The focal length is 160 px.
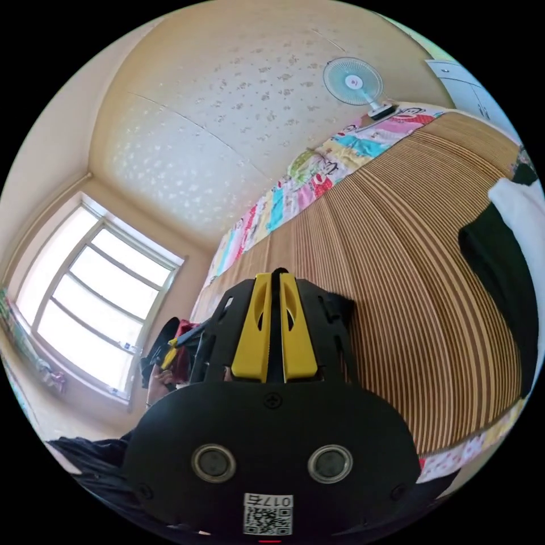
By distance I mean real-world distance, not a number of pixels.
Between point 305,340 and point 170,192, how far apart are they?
6.819 ft

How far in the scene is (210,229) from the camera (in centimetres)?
181.6

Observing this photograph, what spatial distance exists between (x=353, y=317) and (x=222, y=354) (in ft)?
0.948

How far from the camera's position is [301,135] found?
96.2 centimetres

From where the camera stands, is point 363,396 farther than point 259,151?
No

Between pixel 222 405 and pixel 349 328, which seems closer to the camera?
pixel 222 405

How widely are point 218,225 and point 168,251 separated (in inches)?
28.94

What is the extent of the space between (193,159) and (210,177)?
259mm

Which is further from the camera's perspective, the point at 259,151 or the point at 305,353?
the point at 259,151

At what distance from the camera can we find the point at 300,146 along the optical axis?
103.5 centimetres

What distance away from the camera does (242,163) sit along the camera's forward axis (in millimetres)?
1196

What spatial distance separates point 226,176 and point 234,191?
174mm

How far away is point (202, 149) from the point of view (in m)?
1.088

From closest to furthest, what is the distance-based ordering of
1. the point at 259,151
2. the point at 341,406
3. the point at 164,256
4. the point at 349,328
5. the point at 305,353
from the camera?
the point at 341,406 → the point at 305,353 → the point at 349,328 → the point at 259,151 → the point at 164,256

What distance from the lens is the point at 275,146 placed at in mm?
1057

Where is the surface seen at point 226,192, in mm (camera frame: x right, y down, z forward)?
(-481, -873, 1435)

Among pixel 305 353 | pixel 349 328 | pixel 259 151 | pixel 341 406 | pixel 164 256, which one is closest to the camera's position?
pixel 341 406

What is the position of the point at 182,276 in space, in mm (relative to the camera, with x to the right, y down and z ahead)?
(-1120, -27, 1777)

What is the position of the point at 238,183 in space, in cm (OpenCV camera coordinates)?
(-34.2, -91.3, 134.8)

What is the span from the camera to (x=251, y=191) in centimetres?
140.4

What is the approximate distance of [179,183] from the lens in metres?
1.356

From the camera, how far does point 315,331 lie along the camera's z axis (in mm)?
75

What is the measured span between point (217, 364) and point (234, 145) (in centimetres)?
158.2
